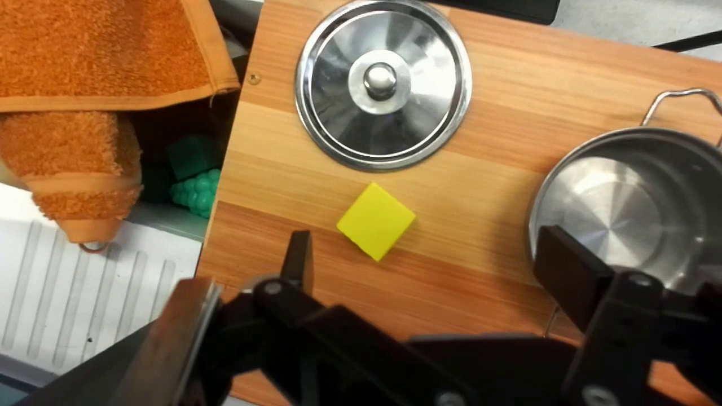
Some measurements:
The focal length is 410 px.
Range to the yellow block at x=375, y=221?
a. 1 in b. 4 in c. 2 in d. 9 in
d
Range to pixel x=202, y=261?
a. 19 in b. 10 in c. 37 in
b
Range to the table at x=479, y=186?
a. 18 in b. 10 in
b
